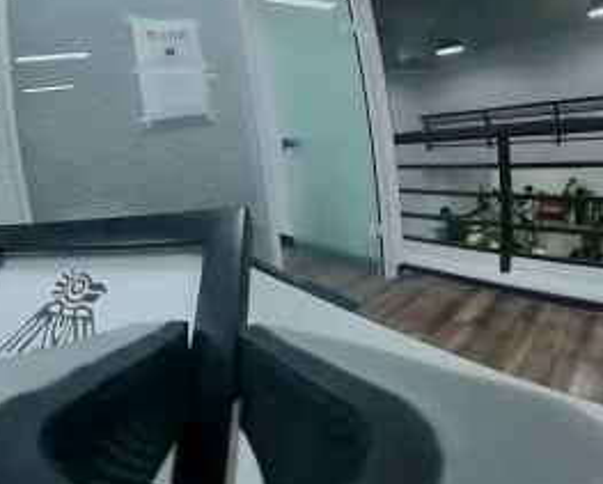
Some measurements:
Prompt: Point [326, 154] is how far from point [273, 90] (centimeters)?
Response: 62.5

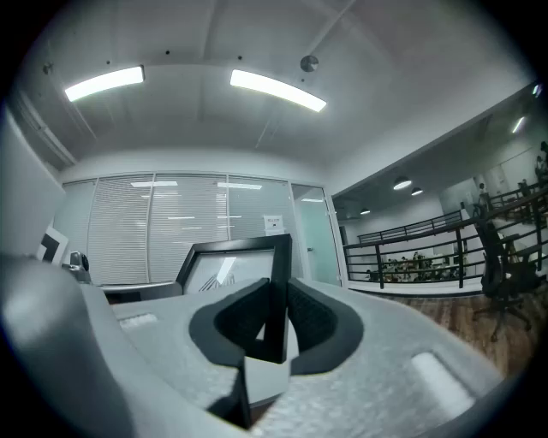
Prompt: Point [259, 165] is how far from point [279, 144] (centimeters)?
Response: 87.2

